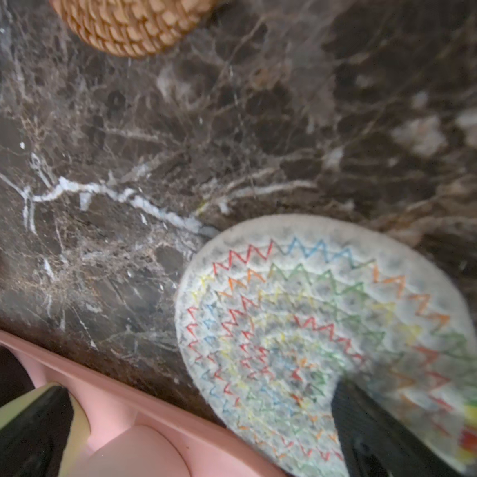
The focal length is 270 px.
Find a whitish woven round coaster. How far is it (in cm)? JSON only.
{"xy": [319, 331], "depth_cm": 9.1}
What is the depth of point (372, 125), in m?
0.072
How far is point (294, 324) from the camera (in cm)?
9.5
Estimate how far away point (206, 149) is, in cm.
10.0
